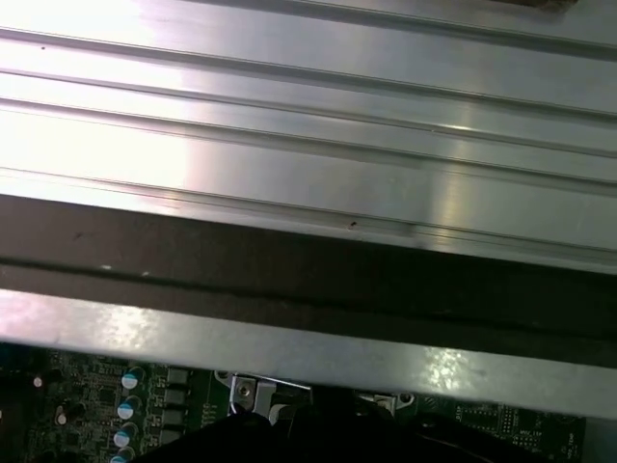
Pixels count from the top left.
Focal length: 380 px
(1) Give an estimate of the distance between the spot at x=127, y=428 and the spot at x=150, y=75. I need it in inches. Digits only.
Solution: 7.5
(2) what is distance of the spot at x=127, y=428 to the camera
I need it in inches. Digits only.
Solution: 7.6
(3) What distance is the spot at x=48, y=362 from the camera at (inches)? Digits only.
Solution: 7.7
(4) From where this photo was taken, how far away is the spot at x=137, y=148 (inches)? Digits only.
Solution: 8.6
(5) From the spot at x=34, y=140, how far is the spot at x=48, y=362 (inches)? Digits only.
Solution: 4.8
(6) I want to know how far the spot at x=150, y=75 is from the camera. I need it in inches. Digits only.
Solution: 8.5
